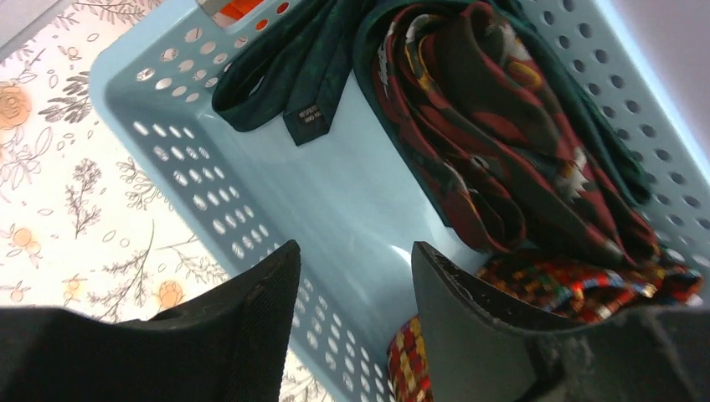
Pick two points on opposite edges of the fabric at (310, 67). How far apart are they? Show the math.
Physical span ≈ 6.1 cm
Endpoints: (249, 46), (345, 79)
Span in the image = √((345 − 249)² + (79 − 46)²) = 102 px
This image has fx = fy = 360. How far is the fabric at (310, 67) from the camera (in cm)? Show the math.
Distance from the camera = focal length × physical span ÷ span in the image = 360 × 6.1 ÷ 102 = 21.5 cm
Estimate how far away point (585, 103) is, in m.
0.195
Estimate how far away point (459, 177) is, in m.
0.201
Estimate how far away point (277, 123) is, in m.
0.239
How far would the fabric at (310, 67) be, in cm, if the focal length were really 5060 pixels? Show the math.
Distance from the camera = focal length × physical span ÷ span in the image = 5060 × 6.1 ÷ 102 = 302.6 cm
